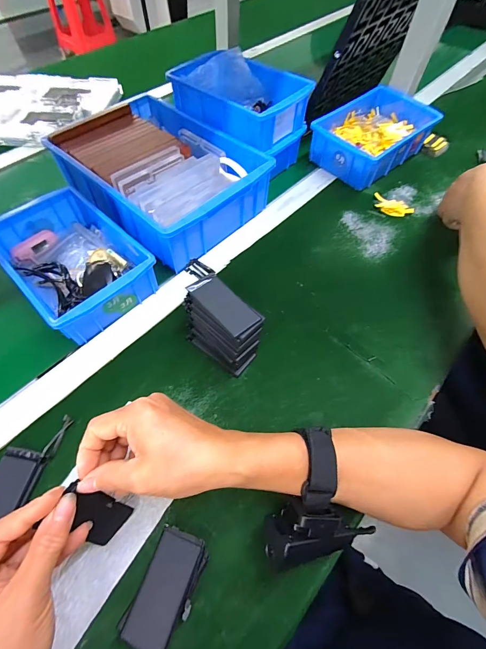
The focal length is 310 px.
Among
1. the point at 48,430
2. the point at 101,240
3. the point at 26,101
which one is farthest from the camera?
the point at 26,101

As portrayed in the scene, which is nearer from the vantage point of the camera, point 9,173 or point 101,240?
point 101,240

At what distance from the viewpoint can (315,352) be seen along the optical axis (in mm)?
368

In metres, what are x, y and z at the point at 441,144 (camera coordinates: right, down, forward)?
(0.370, -0.337, 0.585)

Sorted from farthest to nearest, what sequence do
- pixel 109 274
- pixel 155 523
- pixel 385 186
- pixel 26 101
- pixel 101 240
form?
pixel 26 101 > pixel 385 186 > pixel 101 240 > pixel 109 274 > pixel 155 523

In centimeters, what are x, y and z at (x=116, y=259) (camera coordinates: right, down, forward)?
(-17.0, -8.7, 41.5)

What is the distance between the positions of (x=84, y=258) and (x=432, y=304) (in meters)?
0.471

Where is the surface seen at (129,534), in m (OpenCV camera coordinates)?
(-0.102, 0.189, 0.274)

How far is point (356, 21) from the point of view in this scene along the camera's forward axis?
1.391ft

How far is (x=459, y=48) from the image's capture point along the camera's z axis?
3.311 feet

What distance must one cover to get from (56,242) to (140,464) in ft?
1.197

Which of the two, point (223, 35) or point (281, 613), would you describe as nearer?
point (281, 613)

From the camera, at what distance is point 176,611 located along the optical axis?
0.776ft

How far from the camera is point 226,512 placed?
284 millimetres

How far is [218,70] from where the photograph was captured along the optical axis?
491 millimetres

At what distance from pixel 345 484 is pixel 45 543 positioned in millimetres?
219

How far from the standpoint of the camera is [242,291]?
416 mm

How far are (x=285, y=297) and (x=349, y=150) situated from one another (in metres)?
0.282

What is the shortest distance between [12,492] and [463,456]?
397 millimetres

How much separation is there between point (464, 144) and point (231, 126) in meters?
0.478

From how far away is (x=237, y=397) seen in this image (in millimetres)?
342

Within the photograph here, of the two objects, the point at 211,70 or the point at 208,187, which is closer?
the point at 208,187

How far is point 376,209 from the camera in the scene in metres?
0.508
